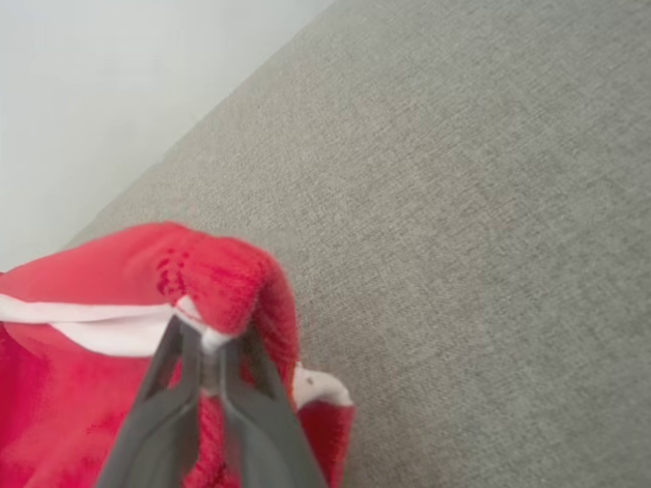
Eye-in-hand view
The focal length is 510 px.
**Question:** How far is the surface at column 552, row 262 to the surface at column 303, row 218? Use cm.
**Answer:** They're about 8.3 cm apart.

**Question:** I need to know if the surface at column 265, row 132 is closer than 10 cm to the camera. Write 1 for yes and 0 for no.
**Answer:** 0

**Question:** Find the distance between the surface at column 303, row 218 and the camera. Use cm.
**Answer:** Around 18.7 cm.

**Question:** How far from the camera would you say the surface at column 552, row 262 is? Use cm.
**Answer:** I'd say 13.1 cm.

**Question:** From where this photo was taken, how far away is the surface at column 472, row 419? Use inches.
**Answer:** It's 4.8 in away.

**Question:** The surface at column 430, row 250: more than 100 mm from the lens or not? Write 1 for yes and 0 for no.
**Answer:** 1

